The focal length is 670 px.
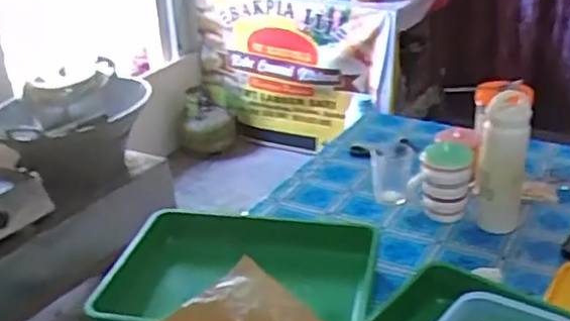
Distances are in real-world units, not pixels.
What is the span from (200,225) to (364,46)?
5.194 ft

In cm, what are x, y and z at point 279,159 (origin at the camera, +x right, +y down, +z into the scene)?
(-1.9, -0.2, 260.3)

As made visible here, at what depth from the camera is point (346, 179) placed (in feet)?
3.963

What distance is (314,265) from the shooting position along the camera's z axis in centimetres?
96.2

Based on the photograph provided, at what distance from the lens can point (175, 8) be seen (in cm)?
280.4

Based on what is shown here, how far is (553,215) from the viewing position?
1061 millimetres

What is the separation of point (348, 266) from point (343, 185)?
26.4cm

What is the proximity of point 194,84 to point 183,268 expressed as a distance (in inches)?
73.35

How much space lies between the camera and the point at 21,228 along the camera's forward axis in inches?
60.15

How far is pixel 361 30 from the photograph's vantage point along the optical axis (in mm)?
2416

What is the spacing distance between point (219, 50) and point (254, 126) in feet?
1.174

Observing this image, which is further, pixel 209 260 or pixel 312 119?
pixel 312 119

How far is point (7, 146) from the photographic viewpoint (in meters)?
1.597

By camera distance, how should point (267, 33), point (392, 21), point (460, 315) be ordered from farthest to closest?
1. point (267, 33)
2. point (392, 21)
3. point (460, 315)

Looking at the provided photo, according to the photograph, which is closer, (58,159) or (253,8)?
(58,159)

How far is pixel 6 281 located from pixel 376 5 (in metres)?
1.513

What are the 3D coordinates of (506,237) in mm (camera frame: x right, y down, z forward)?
(340, 118, 1019)

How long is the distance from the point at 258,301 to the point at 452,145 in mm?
526

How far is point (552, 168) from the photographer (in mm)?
1192

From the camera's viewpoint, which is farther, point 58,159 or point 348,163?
point 58,159

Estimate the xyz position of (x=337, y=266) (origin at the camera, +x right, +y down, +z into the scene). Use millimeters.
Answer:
(75, 152, 954)

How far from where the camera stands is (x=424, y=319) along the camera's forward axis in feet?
2.750

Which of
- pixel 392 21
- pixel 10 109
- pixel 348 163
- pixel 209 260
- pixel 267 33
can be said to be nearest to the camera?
pixel 209 260
